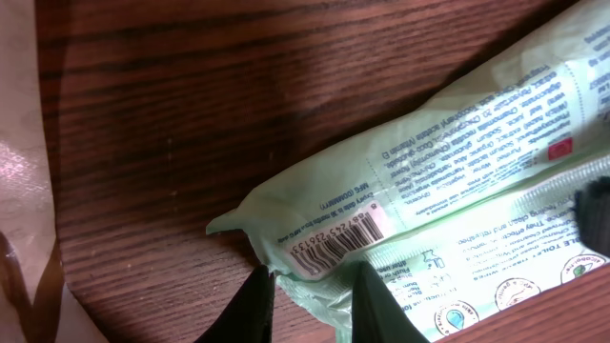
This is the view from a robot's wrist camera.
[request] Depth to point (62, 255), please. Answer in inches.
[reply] roughly 3.3 in
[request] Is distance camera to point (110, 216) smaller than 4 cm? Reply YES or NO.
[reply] NO
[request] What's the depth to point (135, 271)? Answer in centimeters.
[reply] roughly 9.1 cm
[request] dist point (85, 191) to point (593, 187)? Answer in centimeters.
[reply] roughly 13.5 cm
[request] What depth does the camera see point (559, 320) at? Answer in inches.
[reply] roughly 6.2 in
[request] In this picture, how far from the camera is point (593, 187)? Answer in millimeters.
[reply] roughly 84 mm
